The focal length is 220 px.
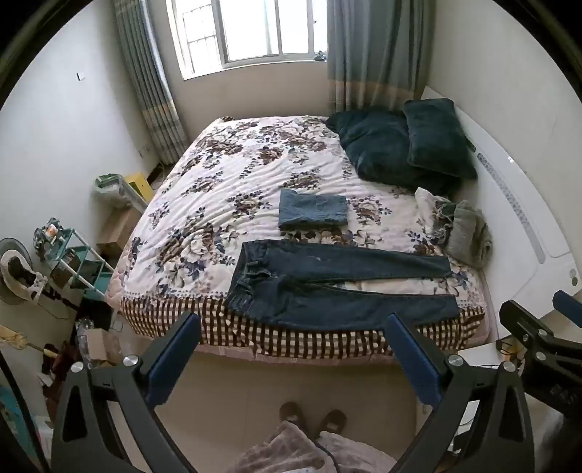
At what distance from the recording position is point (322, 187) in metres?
1.14

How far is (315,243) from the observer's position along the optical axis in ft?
3.07

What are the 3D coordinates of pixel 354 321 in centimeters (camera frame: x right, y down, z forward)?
(21.5, 26.4, 72.7)

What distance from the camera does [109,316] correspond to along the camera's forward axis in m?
1.16

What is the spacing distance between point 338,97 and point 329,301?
1778 mm

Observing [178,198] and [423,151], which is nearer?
[423,151]

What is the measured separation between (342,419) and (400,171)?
53.04 inches

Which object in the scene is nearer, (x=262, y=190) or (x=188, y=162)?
(x=262, y=190)

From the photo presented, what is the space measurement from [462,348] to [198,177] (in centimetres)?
170.7

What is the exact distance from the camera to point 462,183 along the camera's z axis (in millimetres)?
1017

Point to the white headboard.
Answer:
[517, 204]

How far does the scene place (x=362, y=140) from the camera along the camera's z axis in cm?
117.1

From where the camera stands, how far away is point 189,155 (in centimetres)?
148.7

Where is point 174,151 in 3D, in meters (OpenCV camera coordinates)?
(-1.400, -1.117, 2.161)

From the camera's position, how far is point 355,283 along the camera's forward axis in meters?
0.82

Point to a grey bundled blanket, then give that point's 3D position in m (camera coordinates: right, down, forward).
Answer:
(467, 237), at (0.823, -0.043, 0.802)

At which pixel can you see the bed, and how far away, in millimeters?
(226, 189), 1175 millimeters

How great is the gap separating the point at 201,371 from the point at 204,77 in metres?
2.48

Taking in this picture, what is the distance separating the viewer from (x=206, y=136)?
1.63m

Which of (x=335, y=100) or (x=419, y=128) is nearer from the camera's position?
(x=419, y=128)
